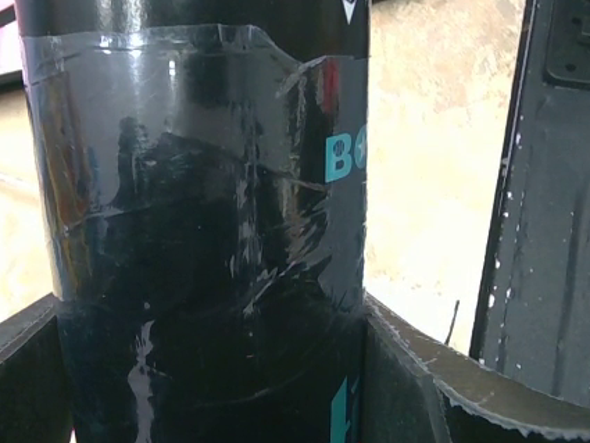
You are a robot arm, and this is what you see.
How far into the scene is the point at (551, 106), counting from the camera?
378 millimeters
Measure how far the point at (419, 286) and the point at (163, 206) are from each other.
285 millimeters
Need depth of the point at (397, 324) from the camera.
116 millimeters
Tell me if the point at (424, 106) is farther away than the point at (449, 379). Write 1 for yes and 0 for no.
1
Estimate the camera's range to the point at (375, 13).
427 millimeters
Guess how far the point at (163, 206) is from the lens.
82 millimeters
